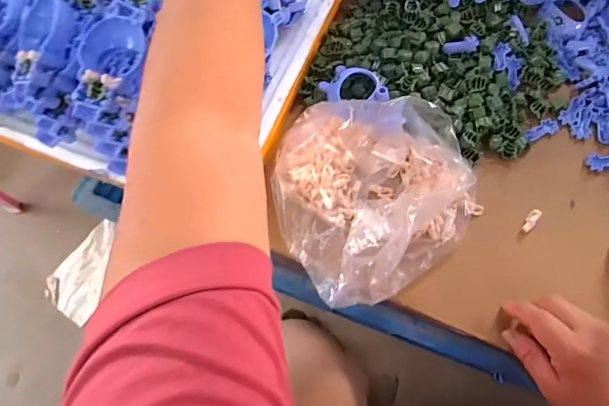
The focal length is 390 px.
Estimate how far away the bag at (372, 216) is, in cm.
39.1
